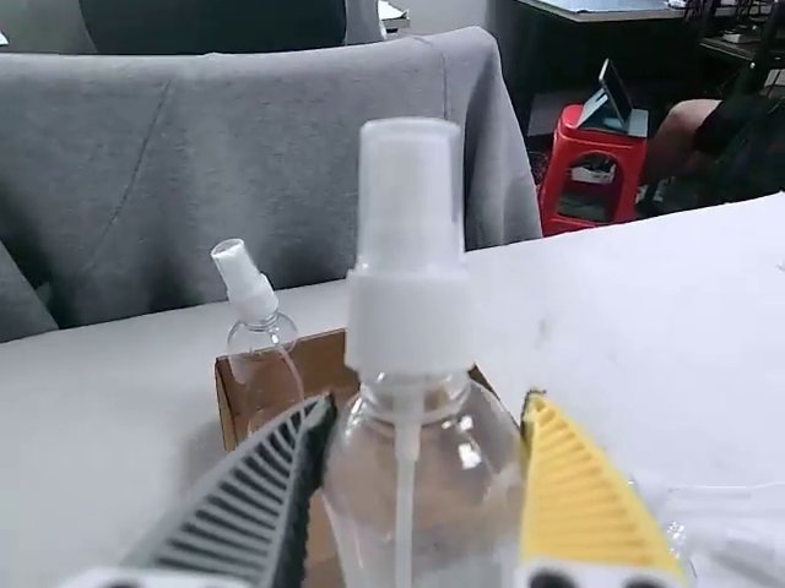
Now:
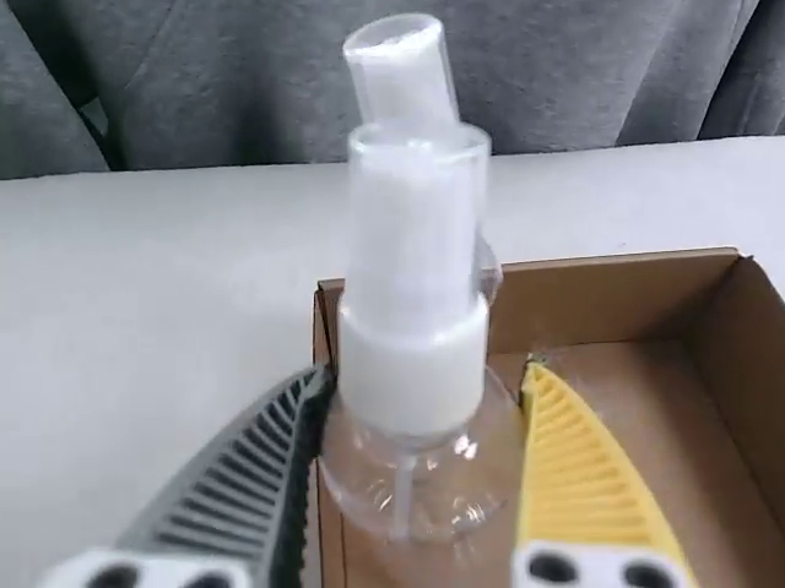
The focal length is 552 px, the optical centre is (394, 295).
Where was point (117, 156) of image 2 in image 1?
[66, 319]
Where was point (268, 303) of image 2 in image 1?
[186, 394]
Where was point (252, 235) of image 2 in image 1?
[171, 356]
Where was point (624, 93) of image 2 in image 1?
hidden
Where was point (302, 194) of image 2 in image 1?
[202, 325]
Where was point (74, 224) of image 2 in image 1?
[47, 367]
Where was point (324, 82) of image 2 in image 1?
[209, 257]
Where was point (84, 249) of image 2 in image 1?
[57, 381]
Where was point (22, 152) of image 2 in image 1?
[1, 326]
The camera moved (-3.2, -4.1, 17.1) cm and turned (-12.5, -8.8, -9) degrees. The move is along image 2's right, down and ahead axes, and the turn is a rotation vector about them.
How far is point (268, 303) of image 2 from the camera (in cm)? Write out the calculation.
Same point in image 1: (186, 394)
Lens distortion: small
Corrected for the turn = (186, 394) rotated by (12.5, 8.8, 9) degrees = (277, 246)
Parallax in y = 246 - 303 = -57 px
Pixels from centre = 246 - 295 = -49 px
Depth = (focal length × move down - pixels from centre × move ahead) / parallax = (552 × (-4.1) - (-49) × 17.1) / (-57) = (-2263.2 - (-837.9)) / (-57) = -1425.3 / (-57) = 25.0 cm
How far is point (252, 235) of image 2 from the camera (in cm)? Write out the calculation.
Same point in image 1: (171, 356)
Lens distortion: small
Corrected for the turn = (171, 356) rotated by (12.5, 8.8, 9) degrees = (266, 208)
Parallax in y = 208 - 235 = -27 px
Pixels from centre = 208 - 295 = -87 px
Depth = (focal length × move down - pixels from centre × move ahead) / parallax = (552 × (-4.1) - (-87) × 17.1) / (-27) = (-2263.2 - (-1487.7)) / (-27) = -775.5 / (-27) = 28.7 cm
